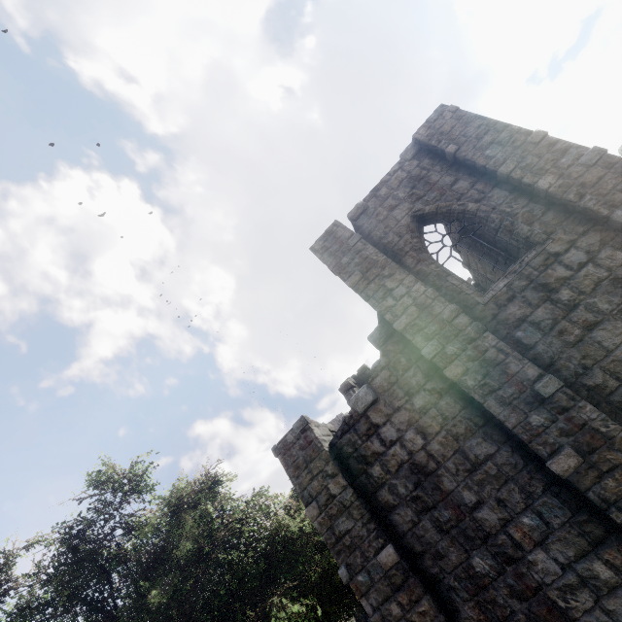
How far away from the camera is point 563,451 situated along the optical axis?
5594mm

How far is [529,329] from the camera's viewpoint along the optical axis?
266 inches

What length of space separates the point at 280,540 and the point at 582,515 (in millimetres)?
8213

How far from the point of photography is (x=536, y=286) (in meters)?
6.97

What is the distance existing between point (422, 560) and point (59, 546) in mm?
10376

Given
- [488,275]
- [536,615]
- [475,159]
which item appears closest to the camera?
[536,615]

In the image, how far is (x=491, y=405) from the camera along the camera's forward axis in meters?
6.37

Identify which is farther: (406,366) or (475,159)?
(475,159)

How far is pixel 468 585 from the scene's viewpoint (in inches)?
235

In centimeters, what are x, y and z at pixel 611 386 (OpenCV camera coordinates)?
(563, 141, 582)

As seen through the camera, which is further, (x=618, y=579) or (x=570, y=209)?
(x=570, y=209)

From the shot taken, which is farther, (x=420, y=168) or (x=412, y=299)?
(x=420, y=168)

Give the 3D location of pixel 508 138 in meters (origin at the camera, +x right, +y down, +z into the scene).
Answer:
(5.17, -4.51, 8.12)

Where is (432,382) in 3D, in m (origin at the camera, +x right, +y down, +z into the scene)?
(2.89, 1.69, 7.36)

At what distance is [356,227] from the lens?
10023mm

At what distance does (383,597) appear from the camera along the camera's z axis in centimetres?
633

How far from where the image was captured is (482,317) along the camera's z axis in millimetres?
7293

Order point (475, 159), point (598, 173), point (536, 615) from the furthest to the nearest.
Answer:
point (475, 159) → point (598, 173) → point (536, 615)

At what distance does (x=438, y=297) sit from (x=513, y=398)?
2672 mm

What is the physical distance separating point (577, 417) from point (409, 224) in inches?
234

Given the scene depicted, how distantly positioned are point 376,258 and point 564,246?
14.0 feet

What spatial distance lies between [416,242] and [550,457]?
227 inches

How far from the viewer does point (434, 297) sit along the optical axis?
7641mm
